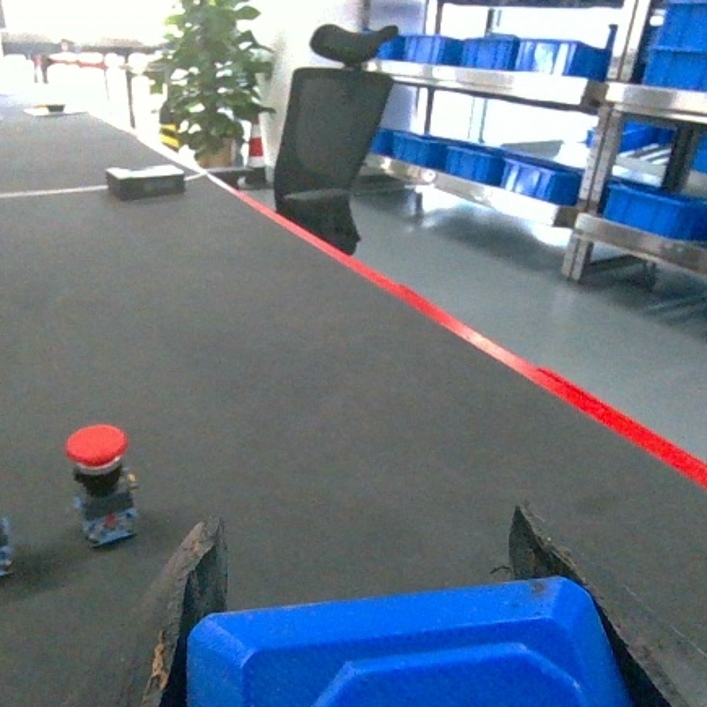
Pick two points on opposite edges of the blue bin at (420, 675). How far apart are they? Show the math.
Physical span: about 4.4 cm
Edge pixels: (187, 675), (620, 675)
Span in the image = 620 - 187 = 433 px
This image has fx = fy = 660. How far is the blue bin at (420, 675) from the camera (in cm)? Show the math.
Depth = focal length * physical span / span in the image = 660 * 4.4 / 433 = 6.7 cm
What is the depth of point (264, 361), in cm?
70.9
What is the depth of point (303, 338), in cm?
76.0
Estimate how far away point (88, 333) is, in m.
0.752
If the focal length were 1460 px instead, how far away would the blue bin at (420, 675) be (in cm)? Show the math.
Depth = focal length * physical span / span in the image = 1460 * 4.4 / 433 = 14.8 cm
